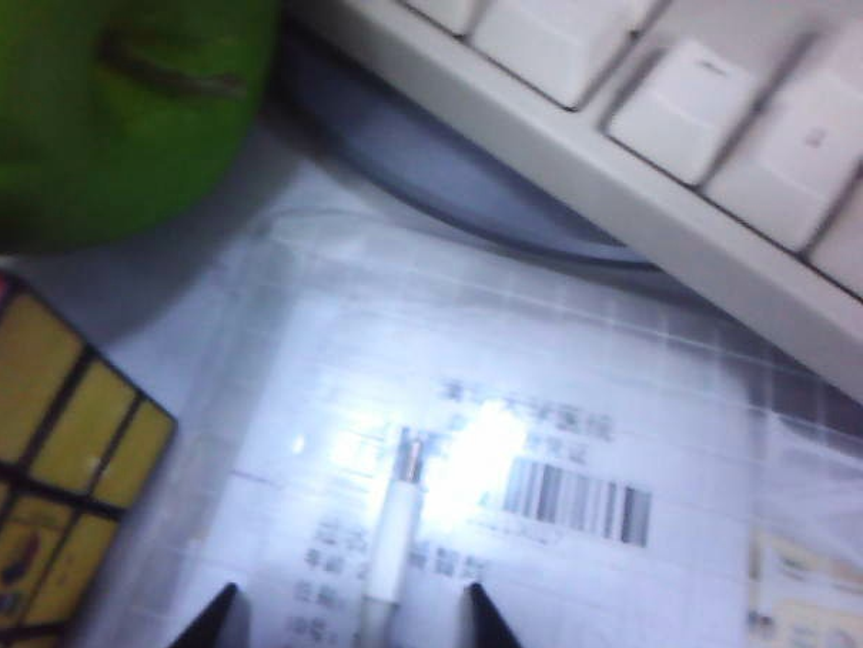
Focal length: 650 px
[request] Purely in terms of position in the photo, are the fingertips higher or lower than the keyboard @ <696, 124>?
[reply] The fingertips are lower in the photo.
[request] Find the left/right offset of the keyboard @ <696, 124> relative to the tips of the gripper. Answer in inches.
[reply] From here, 2.2 in to the right.
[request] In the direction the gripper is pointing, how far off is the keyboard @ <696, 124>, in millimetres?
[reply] 50 mm ahead.
